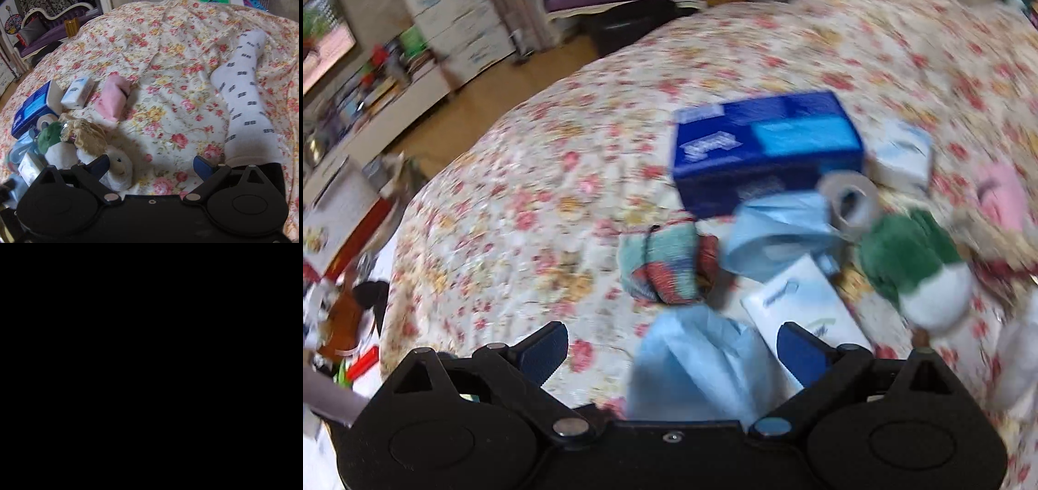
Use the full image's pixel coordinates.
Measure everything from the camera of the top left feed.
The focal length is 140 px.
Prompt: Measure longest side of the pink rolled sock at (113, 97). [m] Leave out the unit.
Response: 0.074

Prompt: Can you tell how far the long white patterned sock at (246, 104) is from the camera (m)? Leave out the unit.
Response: 0.183

